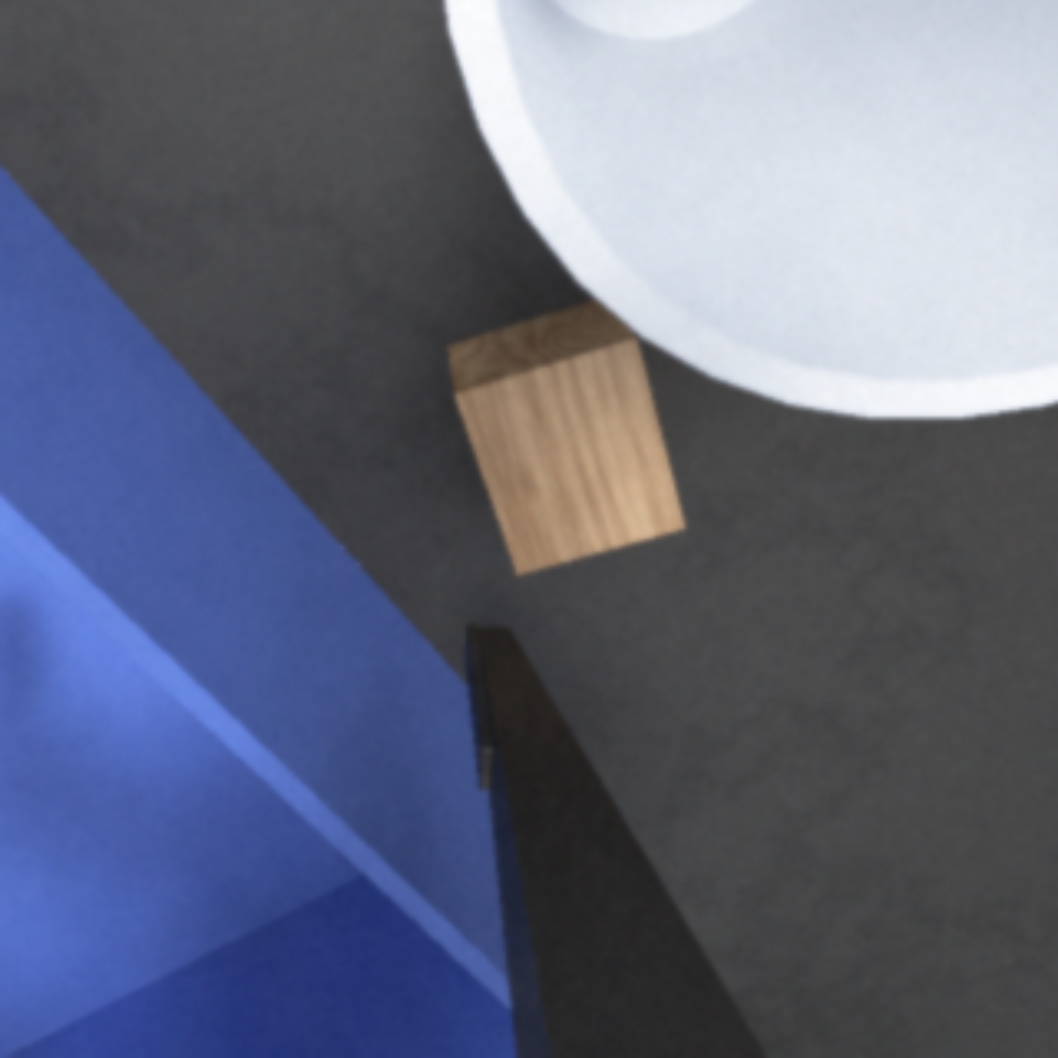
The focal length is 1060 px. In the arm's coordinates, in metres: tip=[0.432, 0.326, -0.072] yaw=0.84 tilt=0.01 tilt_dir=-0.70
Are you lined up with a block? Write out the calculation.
Block: at (567, 434)
Where the gripper would land: (235, 549)
Gap right in the picture ≈ 0.058 m
Gap up in the picture ≈ 0.034 m
Picture right, in the arm's axes = (cos(yaw), sin(yaw)) = (cos(0.84), sin(0.84)) = (0.667, 0.745)
Picture up, in the arm's axes = (-sin(yaw), cos(yaw)) = (-0.745, 0.667)
Move = gap right × picture right + gap up × picture up = 0.058 × (0.667, 0.745) + 0.034 × (-0.745, 0.667) = (0.013, 0.066) m
Target = tip + move = (0.432, 0.326) + (0.013, 0.066) = (0.445, 0.392) m
Distance to move = √(0.013² + 0.066²) = 0.067 m
Lined up (within 0.02 m)? 0.067 ≥ 0.02, so no
